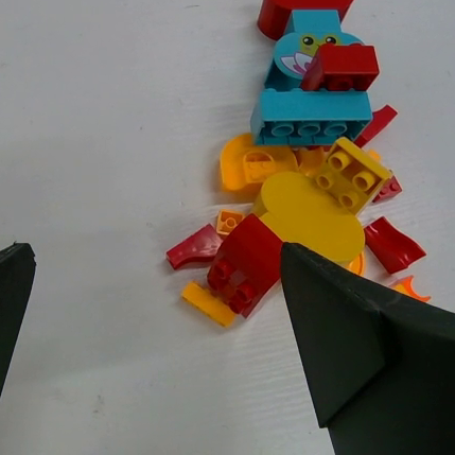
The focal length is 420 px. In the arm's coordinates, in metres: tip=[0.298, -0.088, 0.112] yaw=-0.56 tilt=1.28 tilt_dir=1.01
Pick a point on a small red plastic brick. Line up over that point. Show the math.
Small red plastic brick: at (394, 248)
Where the gripper would land: (161, 301)
Error right in the image ≈ 0.139 m
Error up in the image ≈ 0.028 m
Image right, in the arm's axes = (cos(yaw), sin(yaw)) = (cos(-0.56), sin(-0.56)) = (0.847, -0.531)
Image up, in the arm's axes = (-sin(yaw), cos(yaw)) = (0.531, 0.847)
Move = error right × image right + error up × image up = 0.139 × (0.847, -0.531) + 0.028 × (0.531, 0.847) = (0.133, -0.050) m
New position = tip + move = (0.298, -0.088) + (0.133, -0.050) = (0.431, -0.138) m
Length of the move = √(0.133² + (-0.050)²) = 0.142 m
Lined up before the move (within 0.02 m)? 0.142 ≥ 0.02, so no
